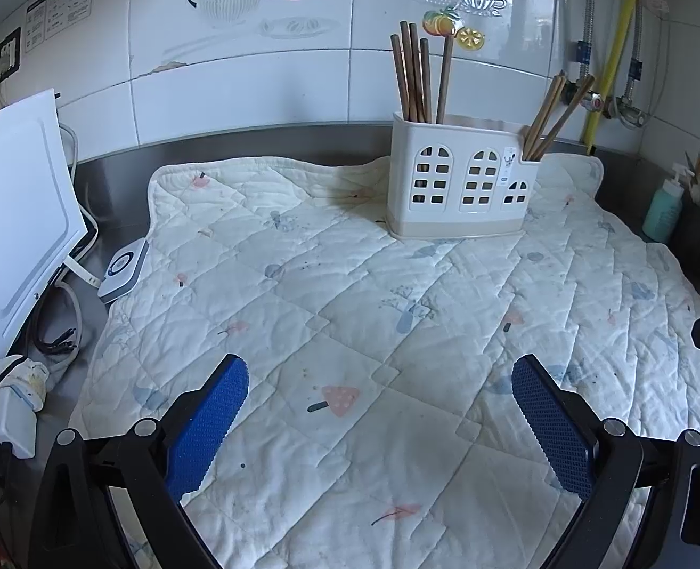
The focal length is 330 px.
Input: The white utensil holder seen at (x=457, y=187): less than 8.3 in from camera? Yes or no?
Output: No
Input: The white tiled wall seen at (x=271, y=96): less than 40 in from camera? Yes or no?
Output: Yes
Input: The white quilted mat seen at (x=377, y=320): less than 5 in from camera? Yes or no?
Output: No
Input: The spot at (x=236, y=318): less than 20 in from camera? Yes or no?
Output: Yes
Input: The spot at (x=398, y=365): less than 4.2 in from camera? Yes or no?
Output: No
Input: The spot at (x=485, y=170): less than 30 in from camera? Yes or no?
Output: Yes
